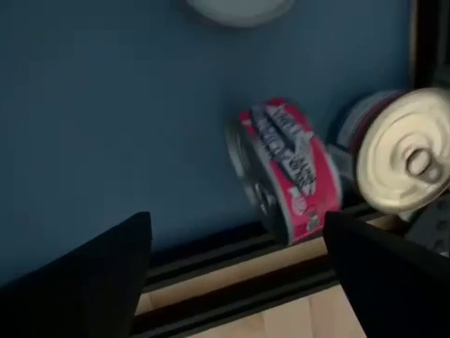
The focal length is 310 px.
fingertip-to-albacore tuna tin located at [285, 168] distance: 5 cm
